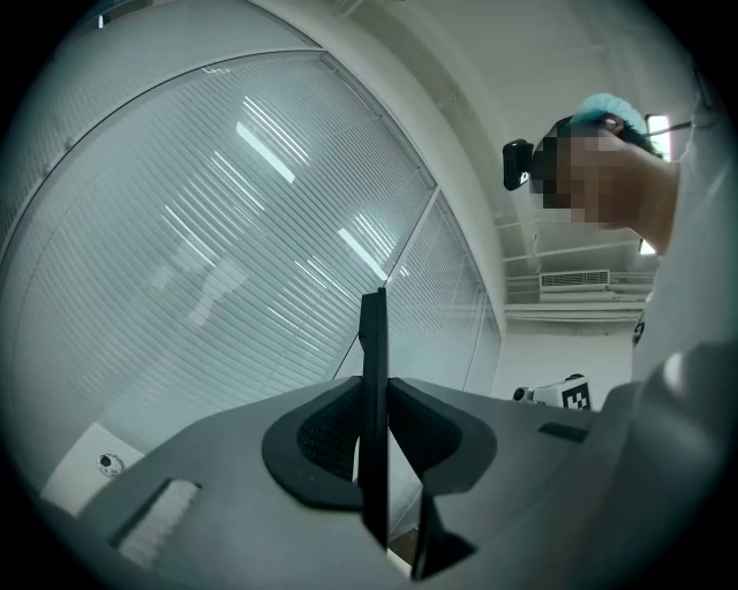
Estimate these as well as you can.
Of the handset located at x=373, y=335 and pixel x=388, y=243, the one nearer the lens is the handset located at x=373, y=335.
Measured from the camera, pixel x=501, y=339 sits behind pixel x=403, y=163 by 113.0 cm.
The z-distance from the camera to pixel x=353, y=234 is 58.7 cm.
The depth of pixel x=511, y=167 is 15.3 cm.
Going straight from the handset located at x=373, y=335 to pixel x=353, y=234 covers 52.9 cm.
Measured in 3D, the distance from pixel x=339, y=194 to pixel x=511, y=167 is 52.0 cm.
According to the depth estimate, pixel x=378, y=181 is 67.0 cm from the camera.
